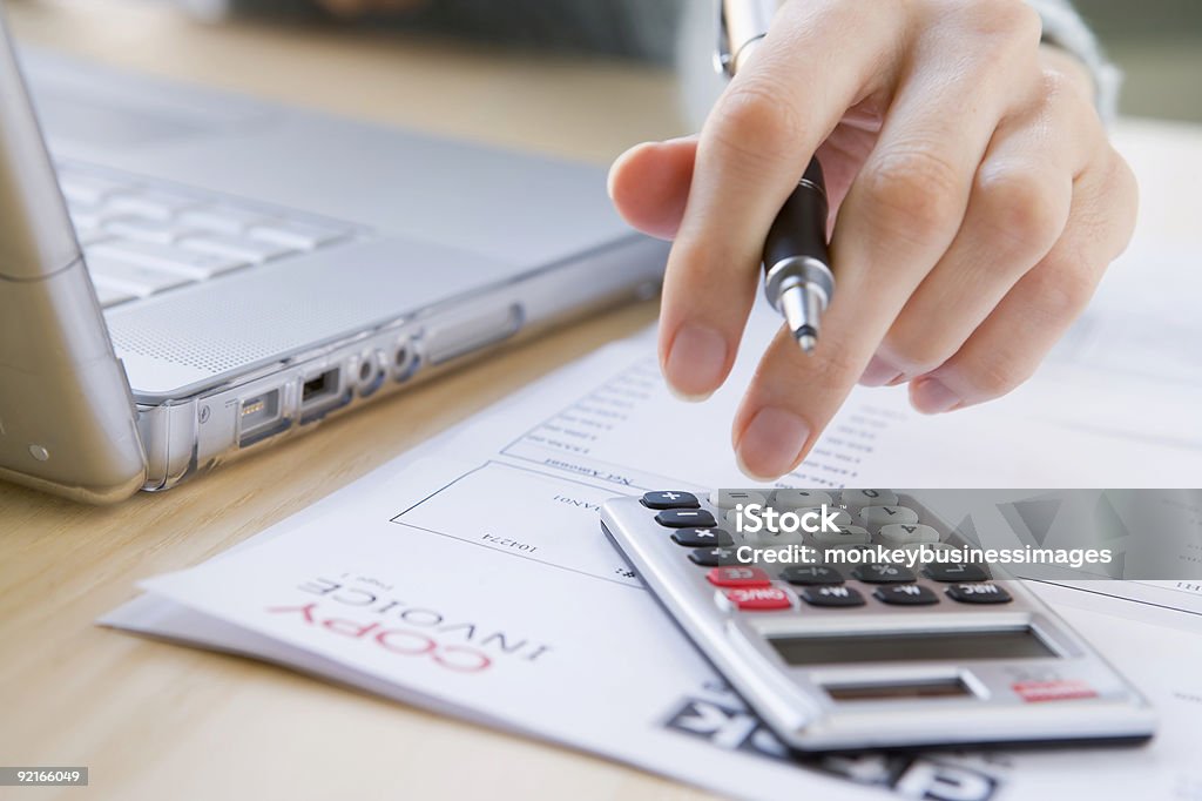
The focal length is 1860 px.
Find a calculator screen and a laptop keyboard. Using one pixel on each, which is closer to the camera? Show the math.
Calculator screen: at (912, 647), depth: about 38.9 cm
Laptop keyboard: at (176, 234), depth: about 55.3 cm
Depths: 38.9 < 55.3
Answer: calculator screen
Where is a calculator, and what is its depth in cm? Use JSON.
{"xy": [870, 624], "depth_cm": 39.4}
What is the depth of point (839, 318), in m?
0.42
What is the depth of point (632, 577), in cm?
42.4
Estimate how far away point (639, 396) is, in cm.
53.6
